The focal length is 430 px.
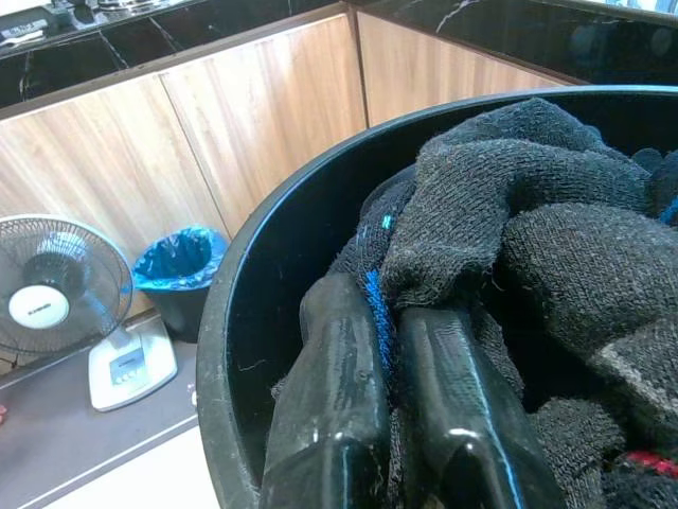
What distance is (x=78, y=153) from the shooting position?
36.31 inches

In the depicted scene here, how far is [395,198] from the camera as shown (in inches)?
4.31

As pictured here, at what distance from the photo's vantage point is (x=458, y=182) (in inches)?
3.50

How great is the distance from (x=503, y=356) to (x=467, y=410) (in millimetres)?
28

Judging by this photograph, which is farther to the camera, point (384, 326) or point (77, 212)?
point (77, 212)

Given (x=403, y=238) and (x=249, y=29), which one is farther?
(x=249, y=29)

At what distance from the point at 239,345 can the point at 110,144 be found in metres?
0.96

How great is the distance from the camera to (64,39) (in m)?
0.81

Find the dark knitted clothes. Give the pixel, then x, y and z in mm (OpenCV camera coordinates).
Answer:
[530, 223], at (39, -6, 90)

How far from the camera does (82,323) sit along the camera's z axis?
947mm

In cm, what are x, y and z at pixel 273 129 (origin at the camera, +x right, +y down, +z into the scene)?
(-18.0, -30.7, 108.5)

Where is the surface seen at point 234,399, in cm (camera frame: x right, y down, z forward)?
(-3.2, 4.3, 12.4)

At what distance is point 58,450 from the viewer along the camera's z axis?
3.305ft

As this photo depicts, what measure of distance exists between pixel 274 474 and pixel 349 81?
113.4 cm

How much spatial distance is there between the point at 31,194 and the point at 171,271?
0.35 meters

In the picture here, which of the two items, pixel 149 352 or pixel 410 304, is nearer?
pixel 410 304

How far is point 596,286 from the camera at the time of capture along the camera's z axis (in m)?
0.08

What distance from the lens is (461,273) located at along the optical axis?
0.258ft
